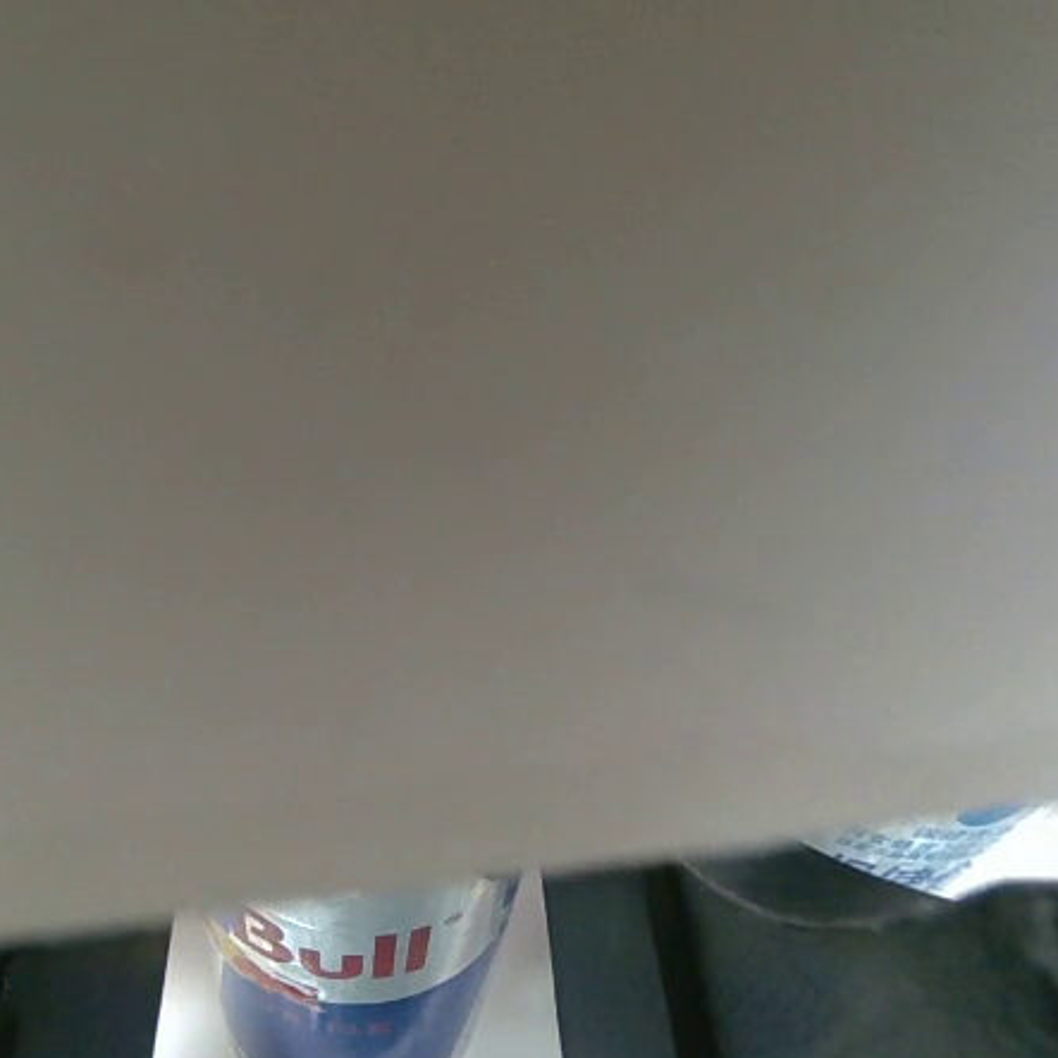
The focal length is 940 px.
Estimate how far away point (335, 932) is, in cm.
12.1
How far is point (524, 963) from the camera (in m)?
0.20
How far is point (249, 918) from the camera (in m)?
0.12
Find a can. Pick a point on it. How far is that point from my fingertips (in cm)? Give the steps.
Where the fingertips would meet: at (372, 690), depth ≈ 14.9 cm
Can: at (352, 992), depth ≈ 13.3 cm
Ahead = object depth - fingertip depth = 13.3 - 14.9 = -1.6 cm
Right of the fingertips ≈ -0.2 cm
Down from the fingertips ≈ 4.1 cm
Distance = √(ahead² + right² + down²) = √((-1.6)² + (-0.2)² + 4.1²) = 4.4 cm
